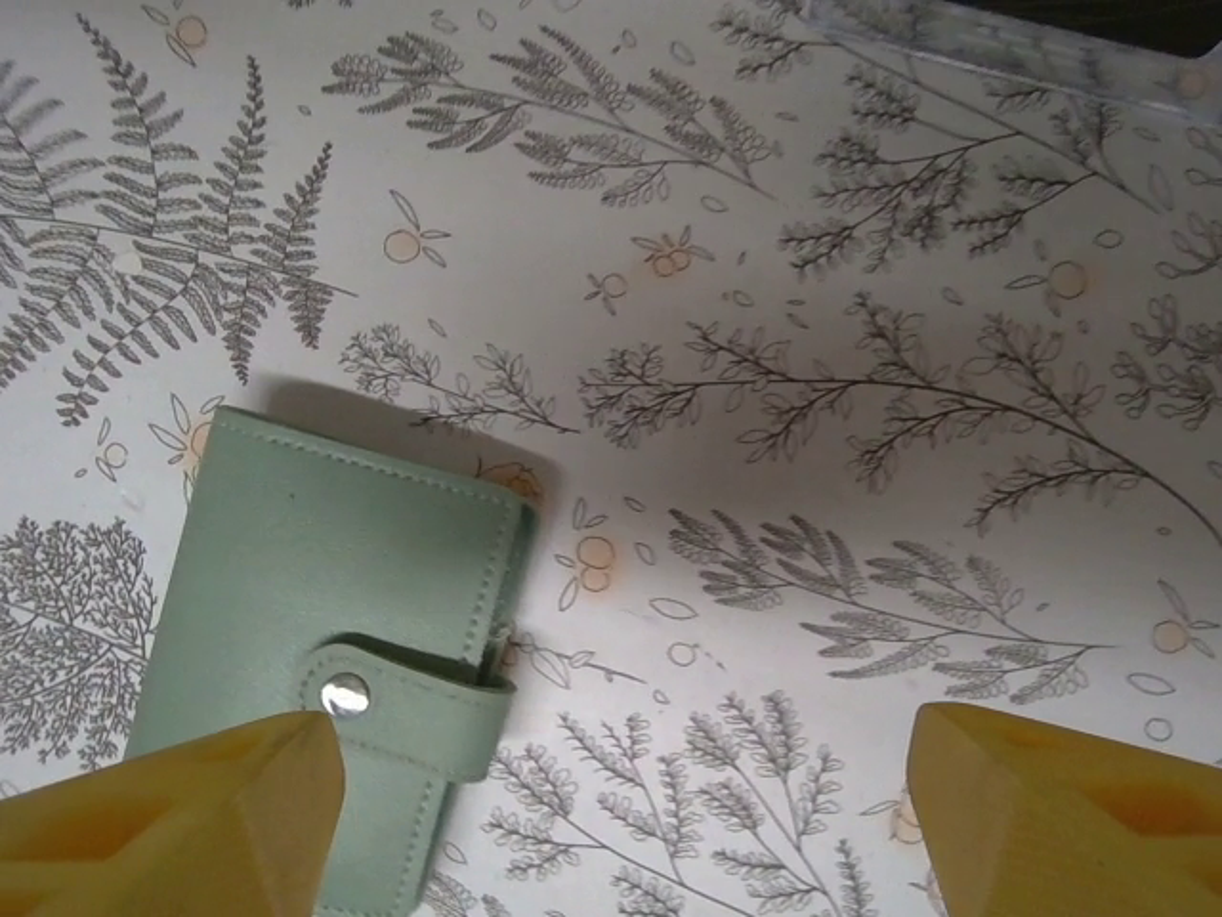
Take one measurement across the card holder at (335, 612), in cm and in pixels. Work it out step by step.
Real span ≈ 8.1 cm
Opposite edges: (157, 626), (500, 727)
Span in pixels = sqrt((500 - 157)^2 + (727 - 626)^2) = 358 px
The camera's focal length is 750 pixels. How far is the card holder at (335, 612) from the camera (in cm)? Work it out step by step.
Distance from the camera = focal length * real span / span in pixels = 750 * 8.1 / 358 = 17.0 cm
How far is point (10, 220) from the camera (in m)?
0.181
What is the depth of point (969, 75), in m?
0.176
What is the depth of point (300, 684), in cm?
16.0
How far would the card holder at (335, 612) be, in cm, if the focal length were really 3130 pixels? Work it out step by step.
Distance from the camera = focal length * real span / span in pixels = 3130 * 8.1 / 358 = 70.8 cm
